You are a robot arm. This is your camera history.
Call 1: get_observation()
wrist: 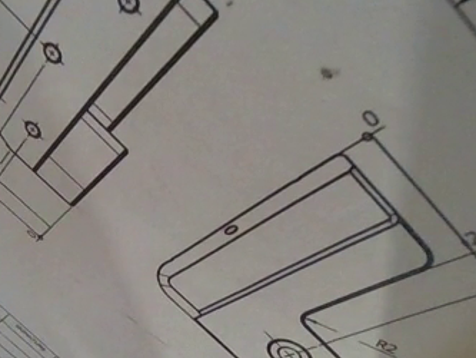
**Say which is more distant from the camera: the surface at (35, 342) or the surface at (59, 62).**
The surface at (35, 342)

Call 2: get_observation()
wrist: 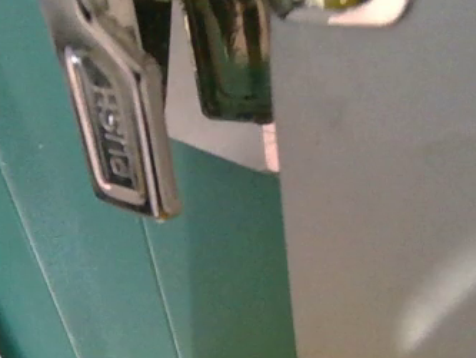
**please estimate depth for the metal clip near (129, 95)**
Around 5.1 centimeters

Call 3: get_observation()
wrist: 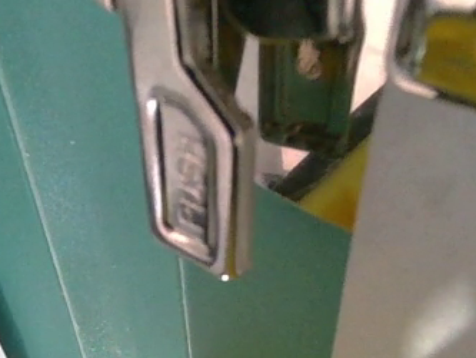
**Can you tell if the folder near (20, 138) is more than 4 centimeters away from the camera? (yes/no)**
Yes

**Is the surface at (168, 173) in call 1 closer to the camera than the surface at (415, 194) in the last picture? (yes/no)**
No

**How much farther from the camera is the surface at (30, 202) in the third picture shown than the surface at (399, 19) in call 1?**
2.4 centimeters

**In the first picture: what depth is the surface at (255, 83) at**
Around 6.4 centimeters

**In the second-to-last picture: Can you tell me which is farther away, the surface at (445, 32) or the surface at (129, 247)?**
The surface at (129, 247)

